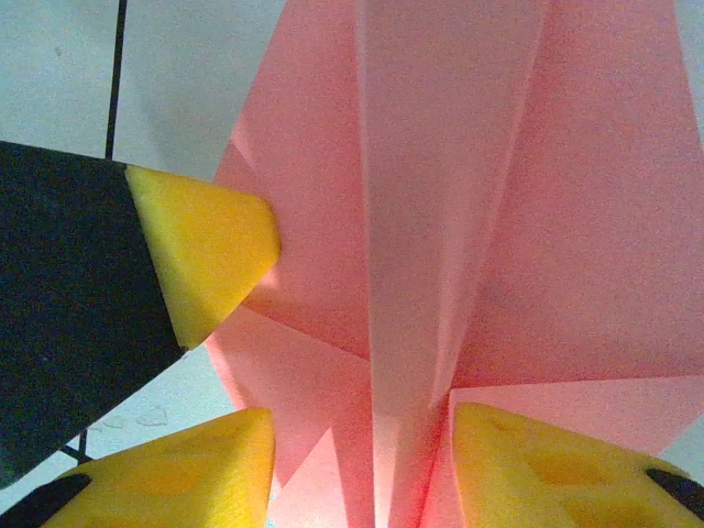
Operator: Need depth of pixel (x=582, y=454) from the camera.
Robot: 2.7 inches, roughly.
Operator: Which object has the greater depth, pixel (x=200, y=85) or pixel (x=697, y=410)?
Robot: It's pixel (x=200, y=85).
Operator: What's the straight distance from pixel (x=527, y=502) over to pixel (x=697, y=410)?
Robot: Roughly 2.3 inches in a straight line.
